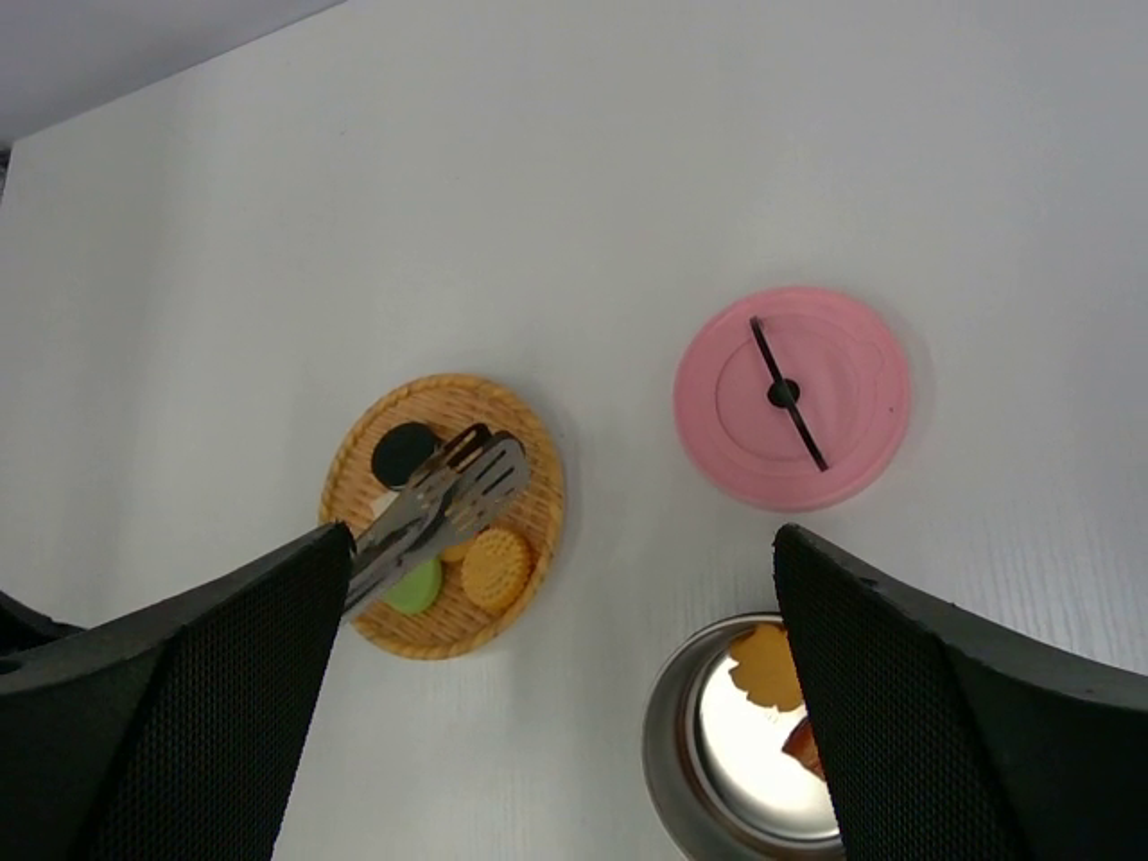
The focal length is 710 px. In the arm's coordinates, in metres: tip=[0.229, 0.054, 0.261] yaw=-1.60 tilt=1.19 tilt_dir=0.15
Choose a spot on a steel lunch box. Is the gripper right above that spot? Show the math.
Steel lunch box: at (691, 790)
Going straight down, the gripper lands at: (748, 595)
Error right in the image ≈ -0.029 m
Error up in the image ≈ -0.094 m
Image right, in the arm's axes = (cos(yaw), sin(yaw)) = (cos(-1.60), sin(-1.60)) = (-0.029, -1.000)
Image up, in the arm's axes = (-sin(yaw), cos(yaw)) = (1.000, -0.029)
Move = error right * image right + error up * image up = -0.029 * (-0.029, -1.000) + (-0.094) * (1.000, -0.029) = (-0.093, 0.032) m
New position = tip + move = (0.229, 0.054) + (-0.093, 0.032) = (0.136, 0.086) m
Length of the move = sqrt((-0.093)^2 + 0.032^2) = 0.098 m
Lined up (within 0.02 m)? 0.098 >= 0.02, so no
